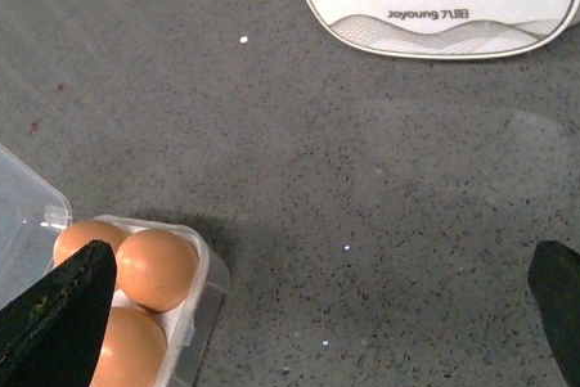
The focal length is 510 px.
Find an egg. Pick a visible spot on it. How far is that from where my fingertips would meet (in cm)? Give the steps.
Where the fingertips would meet: at (310, 255), depth ~ 10.0 cm
Egg: at (156, 259), depth ~ 25.9 cm
Ahead = object depth - fingertip depth = 25.9 - 10.0 = 15.9 cm
Right of the fingertips ~ -6.6 cm
Down from the fingertips ~ 3.8 cm
Distance = sqrt(ahead**2 + right**2 + down**2) = sqrt(15.9**2 + (-6.6)**2 + 3.8**2) = 17.6 cm
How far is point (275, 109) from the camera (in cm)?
36.2
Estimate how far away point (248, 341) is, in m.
0.270
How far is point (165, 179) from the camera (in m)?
0.364
